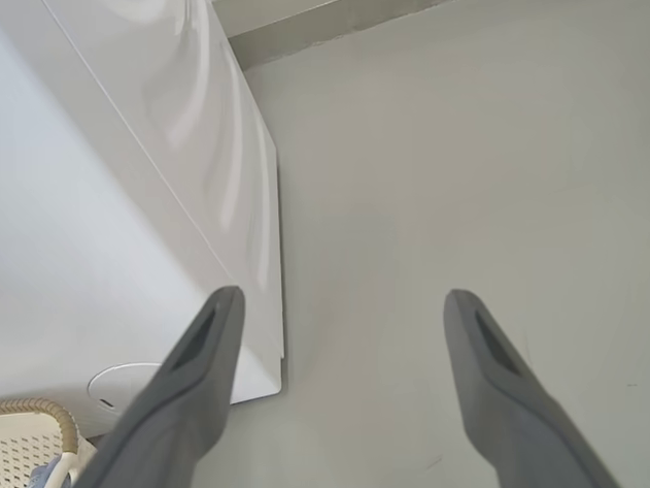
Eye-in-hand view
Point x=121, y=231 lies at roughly 319 millimeters from the camera.
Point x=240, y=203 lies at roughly 511 millimeters from the camera.
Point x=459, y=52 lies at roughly 813 millimeters from the camera.
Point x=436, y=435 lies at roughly 434 millimeters from the camera.
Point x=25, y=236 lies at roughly 317 millimeters from the camera.
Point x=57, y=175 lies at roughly 286 millimeters from the camera.
